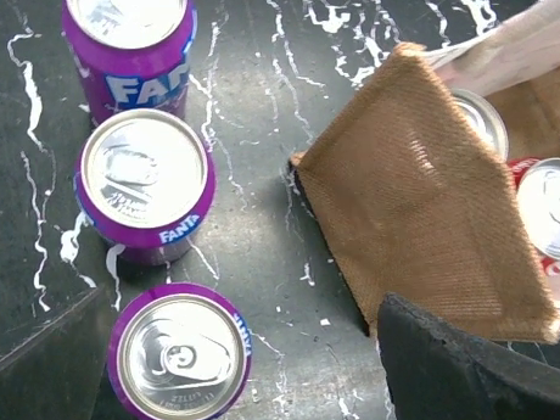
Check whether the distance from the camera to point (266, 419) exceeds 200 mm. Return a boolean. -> true
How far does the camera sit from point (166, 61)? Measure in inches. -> Close to 9.1 in.
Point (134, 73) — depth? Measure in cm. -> 22.7 cm or so.
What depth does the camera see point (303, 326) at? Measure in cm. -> 32.3 cm, roughly.
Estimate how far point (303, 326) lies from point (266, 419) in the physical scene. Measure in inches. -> approx 2.6 in
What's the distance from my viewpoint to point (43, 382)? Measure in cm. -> I'd say 9.5 cm.
